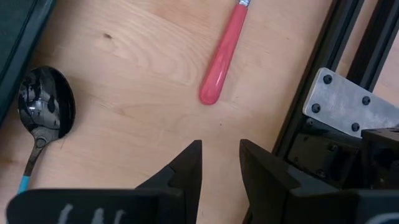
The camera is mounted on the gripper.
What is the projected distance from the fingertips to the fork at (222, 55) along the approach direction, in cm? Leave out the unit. 9.0
